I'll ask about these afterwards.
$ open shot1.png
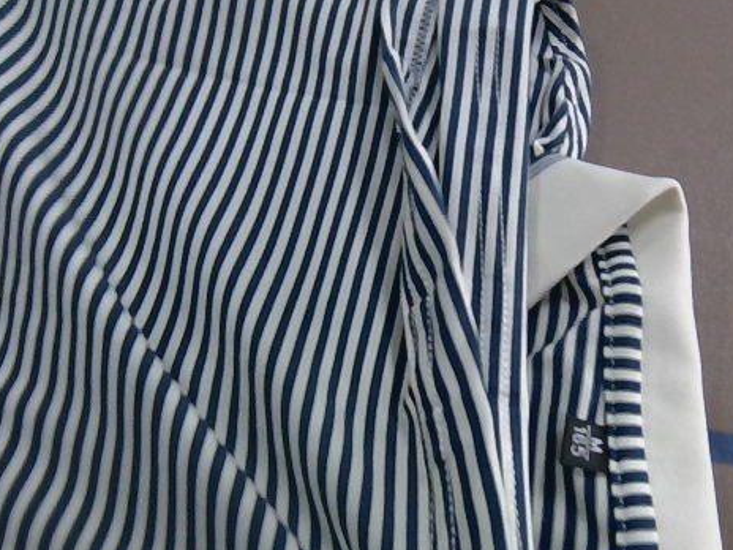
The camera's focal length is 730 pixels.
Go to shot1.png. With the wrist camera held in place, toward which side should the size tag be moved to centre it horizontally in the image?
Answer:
left
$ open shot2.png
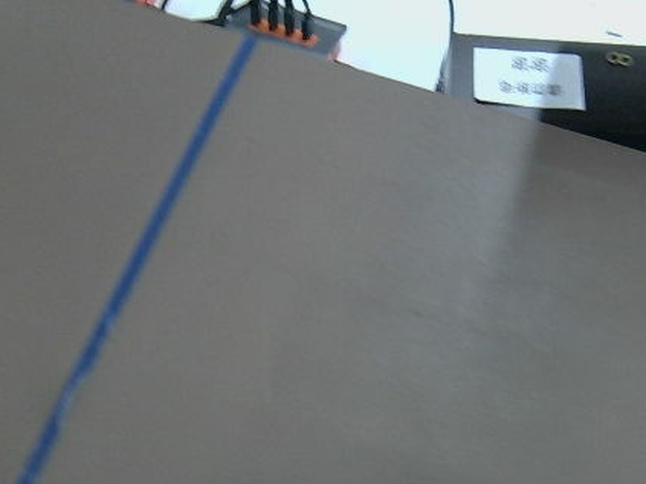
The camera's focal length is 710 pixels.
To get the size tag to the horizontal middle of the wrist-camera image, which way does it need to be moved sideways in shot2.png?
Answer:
left
